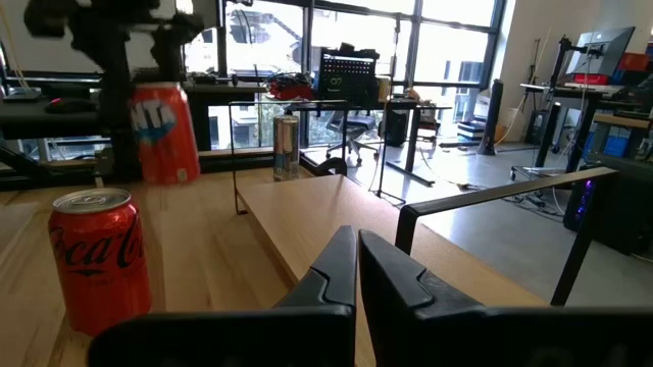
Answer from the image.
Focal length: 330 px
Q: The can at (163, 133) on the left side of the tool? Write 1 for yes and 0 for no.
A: 1
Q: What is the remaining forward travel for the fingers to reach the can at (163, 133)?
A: Roughly 290 mm.
